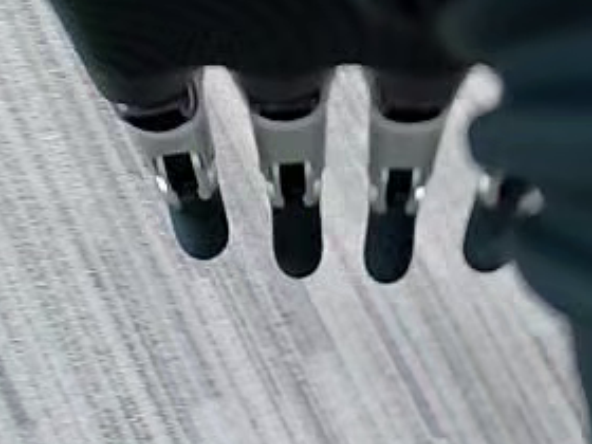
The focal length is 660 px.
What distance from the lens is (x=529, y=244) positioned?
0.204ft

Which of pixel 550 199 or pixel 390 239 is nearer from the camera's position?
pixel 550 199

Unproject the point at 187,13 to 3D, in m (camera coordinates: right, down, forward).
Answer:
(-0.011, -0.022, 0.083)

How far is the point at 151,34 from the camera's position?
88 millimetres

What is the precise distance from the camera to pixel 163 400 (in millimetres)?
458

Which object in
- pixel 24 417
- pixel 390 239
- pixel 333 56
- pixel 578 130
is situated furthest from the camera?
pixel 24 417

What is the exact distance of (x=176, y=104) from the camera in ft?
0.46

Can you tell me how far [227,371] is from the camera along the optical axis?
474 mm

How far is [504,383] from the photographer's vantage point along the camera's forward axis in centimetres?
51.0

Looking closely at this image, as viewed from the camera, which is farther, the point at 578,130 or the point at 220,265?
the point at 220,265

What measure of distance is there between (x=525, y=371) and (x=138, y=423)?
0.31 metres

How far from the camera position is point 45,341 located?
46.0 centimetres

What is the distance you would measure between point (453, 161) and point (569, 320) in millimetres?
548

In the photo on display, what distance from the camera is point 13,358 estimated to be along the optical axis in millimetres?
451

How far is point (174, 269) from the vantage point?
497 millimetres

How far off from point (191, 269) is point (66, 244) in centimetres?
8.2

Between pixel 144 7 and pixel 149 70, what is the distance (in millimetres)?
14

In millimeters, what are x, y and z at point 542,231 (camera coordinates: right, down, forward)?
(23, 1, 60)

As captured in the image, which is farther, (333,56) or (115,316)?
(115,316)

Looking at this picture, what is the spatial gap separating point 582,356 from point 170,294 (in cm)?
44.8

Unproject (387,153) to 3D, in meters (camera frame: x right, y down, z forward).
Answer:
(0.019, -0.014, 0.142)

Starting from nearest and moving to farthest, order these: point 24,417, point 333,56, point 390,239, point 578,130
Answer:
point 578,130
point 333,56
point 390,239
point 24,417

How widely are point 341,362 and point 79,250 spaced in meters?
0.20
